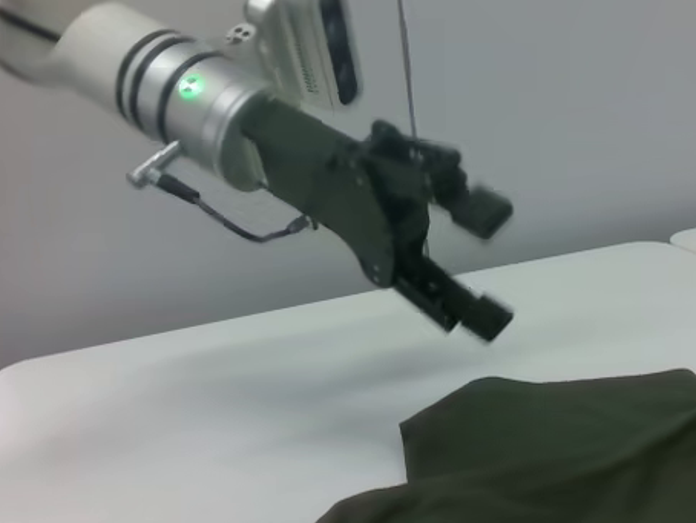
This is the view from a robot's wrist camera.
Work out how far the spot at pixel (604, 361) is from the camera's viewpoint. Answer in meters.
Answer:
0.620 m.
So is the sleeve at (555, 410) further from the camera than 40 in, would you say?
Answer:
No.
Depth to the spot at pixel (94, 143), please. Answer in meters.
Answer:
0.793 m.
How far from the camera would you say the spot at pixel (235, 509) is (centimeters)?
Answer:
49.4 cm.
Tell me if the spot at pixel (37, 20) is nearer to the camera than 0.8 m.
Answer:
Yes.
